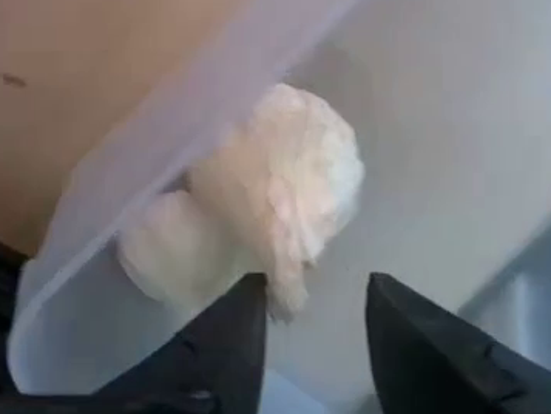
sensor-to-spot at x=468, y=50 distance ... 6.7 in
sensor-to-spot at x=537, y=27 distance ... 6.9 in
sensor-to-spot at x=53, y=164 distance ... 5.5 in
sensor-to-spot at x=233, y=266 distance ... 4.6 in
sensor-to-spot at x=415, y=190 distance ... 7.5 in
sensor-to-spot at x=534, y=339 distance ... 8.4 in
